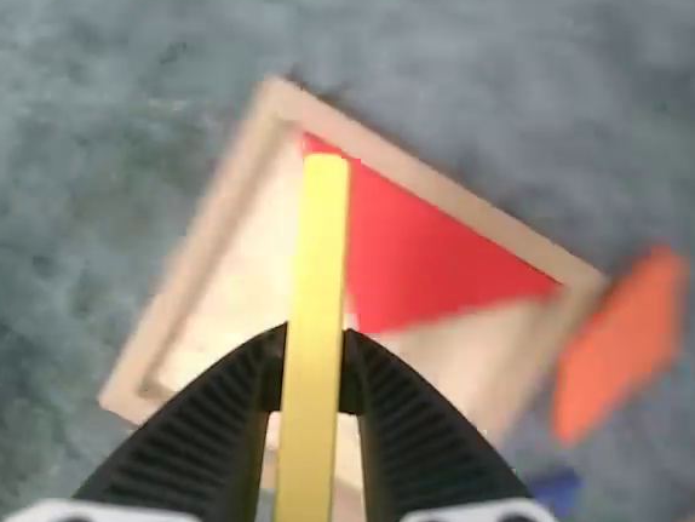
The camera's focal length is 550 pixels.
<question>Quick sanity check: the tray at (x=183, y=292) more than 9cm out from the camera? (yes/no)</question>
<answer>yes</answer>
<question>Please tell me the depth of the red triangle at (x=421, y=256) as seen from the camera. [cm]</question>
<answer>17.4cm</answer>
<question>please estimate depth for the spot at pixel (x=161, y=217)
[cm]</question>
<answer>18.1cm</answer>
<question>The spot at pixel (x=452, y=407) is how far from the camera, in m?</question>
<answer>0.101m</answer>
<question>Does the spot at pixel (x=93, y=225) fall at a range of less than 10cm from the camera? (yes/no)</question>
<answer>no</answer>
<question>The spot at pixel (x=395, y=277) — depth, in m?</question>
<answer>0.175m</answer>
